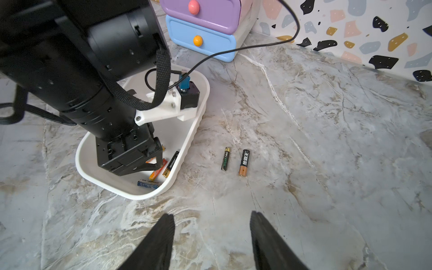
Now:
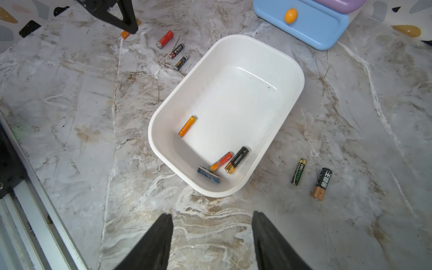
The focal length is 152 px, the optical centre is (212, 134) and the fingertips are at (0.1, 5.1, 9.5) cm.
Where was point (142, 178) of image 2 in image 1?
[82, 210]
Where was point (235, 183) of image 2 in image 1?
[169, 181]
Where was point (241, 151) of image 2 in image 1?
[175, 155]
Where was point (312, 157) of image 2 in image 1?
[235, 144]
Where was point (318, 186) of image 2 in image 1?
[241, 165]
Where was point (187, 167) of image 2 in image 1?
[128, 184]
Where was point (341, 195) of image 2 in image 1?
[261, 167]
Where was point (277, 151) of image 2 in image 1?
[208, 147]
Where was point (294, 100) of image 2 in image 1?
[204, 103]
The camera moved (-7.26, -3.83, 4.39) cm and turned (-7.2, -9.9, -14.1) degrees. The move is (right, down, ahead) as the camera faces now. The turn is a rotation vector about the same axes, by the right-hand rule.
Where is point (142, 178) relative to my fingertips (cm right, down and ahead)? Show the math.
Match in image 1: (82, 210)
Lens distortion: small
Corrected for the turn = (82, 210) rotated by (7.2, 9.9, 14.1) degrees = (116, 155)
Shift in x = 116 − 142 = -26 px
Pixels from centre = 116 − 212 = -96 px
Depth = (focal length × move right − pixels from centre × move ahead) ÷ shift = (152 × (-7.26) − (-96) × 4.39) ÷ (-26) = (-1103.52 − (-421.44)) ÷ (-26) = -682.08 ÷ (-26) = 26.2 cm
Right of the camera ≈ -12.2 cm
Down from the camera ≈ 7.1 cm
Offset = (right, down, depth) − fingertips = (-12.2, 7.1, 26.2) − (0.1, 5.1, 9.5) = (-12.3, 2.0, 16.7) cm
Between the fingers? no
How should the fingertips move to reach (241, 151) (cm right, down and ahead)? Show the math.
Match in image 1: (175, 155)
Lens distortion: small
Corrected for the turn = (175, 155) rotated by (7.2, 9.9, 14.1) degrees = (200, 129)
Shift in x = 200 − 241 = -41 px
Pixels from centre = 200 − 212 = -12 px
Depth = (focal length × move right − pixels from centre × move ahead) ÷ shift = (152 × (-7.26) − (-12) × 4.39) ÷ (-41) = (-1103.52 − (-52.68)) ÷ (-41) = -1050.84 ÷ (-41) = 25.6 cm
Right of the camera ≈ 4.9 cm
Down from the camera ≈ 2.7 cm
Offset = (right, down, depth) − fingertips = (4.9, 2.7, 25.6) − (0.1, 5.1, 9.5) = (4.8, -2.4, 16.1) cm
Between the fingers? no
